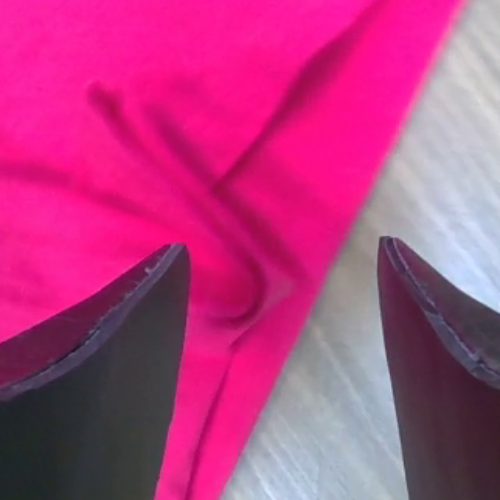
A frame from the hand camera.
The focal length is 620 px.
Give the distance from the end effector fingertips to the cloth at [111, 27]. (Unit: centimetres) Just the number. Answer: 12.3
